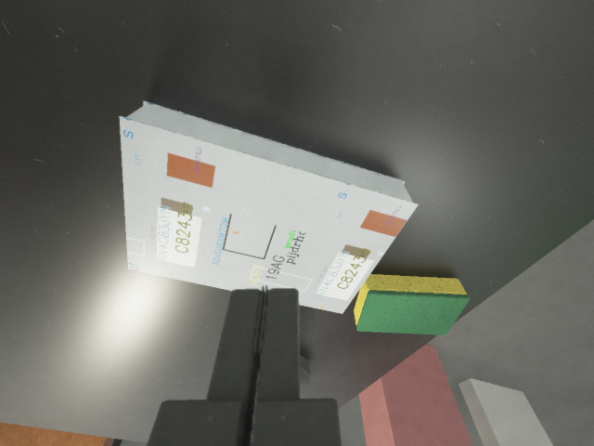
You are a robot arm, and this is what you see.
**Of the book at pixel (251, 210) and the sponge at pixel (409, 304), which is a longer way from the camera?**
the sponge

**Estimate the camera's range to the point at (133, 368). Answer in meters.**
around 0.459 meters

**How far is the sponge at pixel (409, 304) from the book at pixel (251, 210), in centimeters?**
around 19.8 centimeters

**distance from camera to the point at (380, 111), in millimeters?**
around 213 millimeters

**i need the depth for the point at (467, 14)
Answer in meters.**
around 0.177 meters

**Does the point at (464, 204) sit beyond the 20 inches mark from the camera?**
no

